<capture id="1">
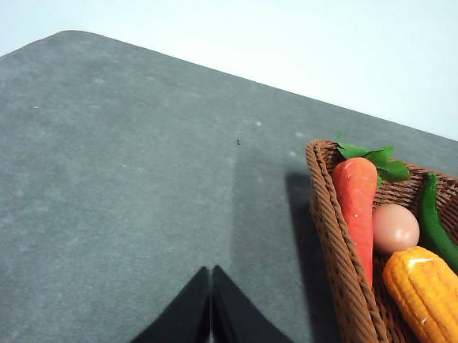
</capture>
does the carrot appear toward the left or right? right
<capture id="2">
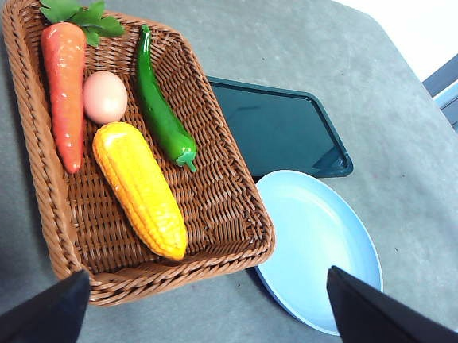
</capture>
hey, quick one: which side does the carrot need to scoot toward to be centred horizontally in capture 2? right
